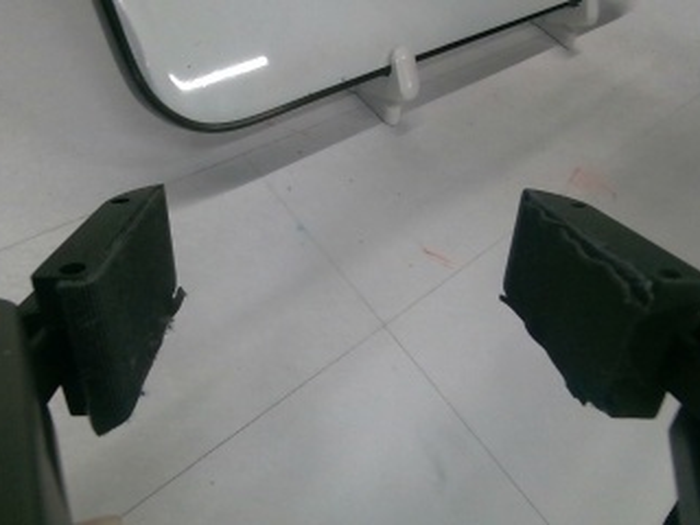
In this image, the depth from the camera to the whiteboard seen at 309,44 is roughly 183 mm.
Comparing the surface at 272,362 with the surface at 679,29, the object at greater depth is the surface at 679,29.
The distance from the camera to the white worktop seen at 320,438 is 149 mm.
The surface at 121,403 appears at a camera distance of 77 mm.
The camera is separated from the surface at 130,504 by 124 mm.
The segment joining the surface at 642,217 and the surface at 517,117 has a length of 83 mm.
